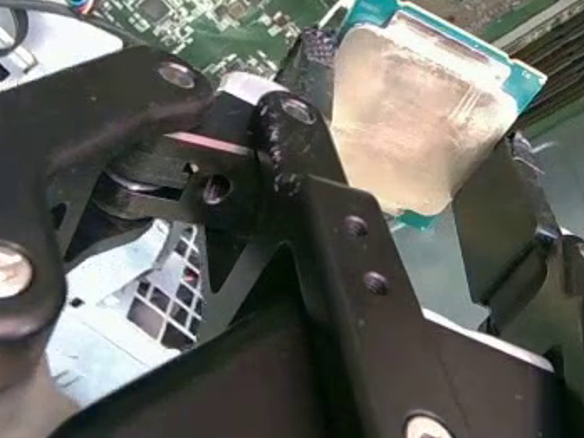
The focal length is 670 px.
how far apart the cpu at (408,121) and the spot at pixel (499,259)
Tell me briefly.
The distance is about 0.036 meters.
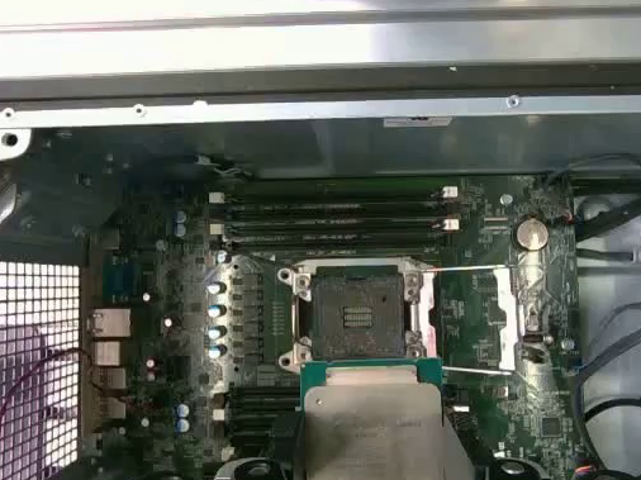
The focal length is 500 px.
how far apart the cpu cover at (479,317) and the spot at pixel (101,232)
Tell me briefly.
The distance is about 0.243 meters.
